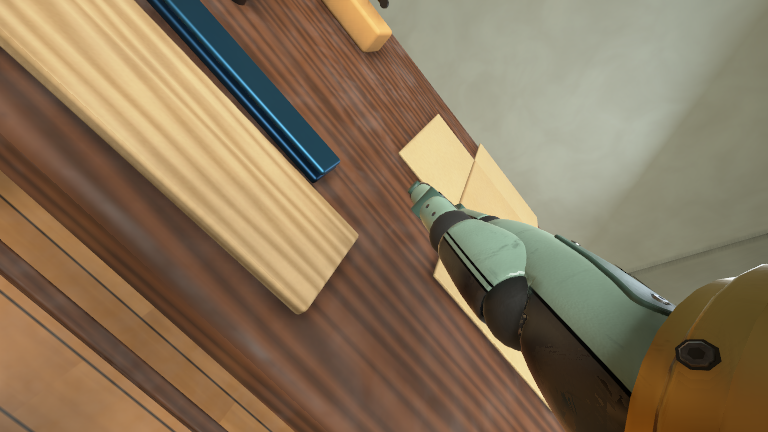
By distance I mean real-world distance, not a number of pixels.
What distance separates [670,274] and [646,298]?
3438mm

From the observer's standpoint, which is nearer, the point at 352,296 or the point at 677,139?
the point at 352,296

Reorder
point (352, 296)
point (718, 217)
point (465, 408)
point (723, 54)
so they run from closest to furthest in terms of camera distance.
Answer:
point (352, 296) < point (465, 408) < point (723, 54) < point (718, 217)

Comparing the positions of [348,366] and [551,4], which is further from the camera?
[551,4]

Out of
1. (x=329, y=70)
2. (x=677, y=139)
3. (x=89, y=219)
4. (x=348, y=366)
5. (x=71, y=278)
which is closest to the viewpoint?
(x=89, y=219)

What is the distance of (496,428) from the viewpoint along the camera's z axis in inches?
10.04

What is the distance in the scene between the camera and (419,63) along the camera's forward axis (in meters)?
2.523

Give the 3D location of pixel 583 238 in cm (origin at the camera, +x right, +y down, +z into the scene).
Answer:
(189.1, 21.3, 275.3)

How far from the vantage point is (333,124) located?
0.299 m

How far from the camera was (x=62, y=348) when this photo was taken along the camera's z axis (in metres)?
0.631

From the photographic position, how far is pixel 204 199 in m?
0.161

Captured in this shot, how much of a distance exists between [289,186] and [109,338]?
0.594 meters

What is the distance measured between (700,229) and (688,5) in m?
1.674

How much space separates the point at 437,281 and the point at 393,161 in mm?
149

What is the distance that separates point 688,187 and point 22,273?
3.480m

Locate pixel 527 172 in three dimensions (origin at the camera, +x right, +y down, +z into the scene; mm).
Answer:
(1306, -396, 2643)

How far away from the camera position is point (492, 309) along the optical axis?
0.073 m

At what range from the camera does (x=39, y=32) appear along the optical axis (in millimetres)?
143

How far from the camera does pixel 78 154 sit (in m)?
0.141

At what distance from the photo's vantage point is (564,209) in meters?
2.684

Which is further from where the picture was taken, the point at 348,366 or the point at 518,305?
the point at 348,366

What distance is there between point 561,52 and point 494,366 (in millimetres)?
2578

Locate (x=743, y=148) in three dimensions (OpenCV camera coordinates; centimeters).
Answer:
(251.4, -47.2, 203.1)
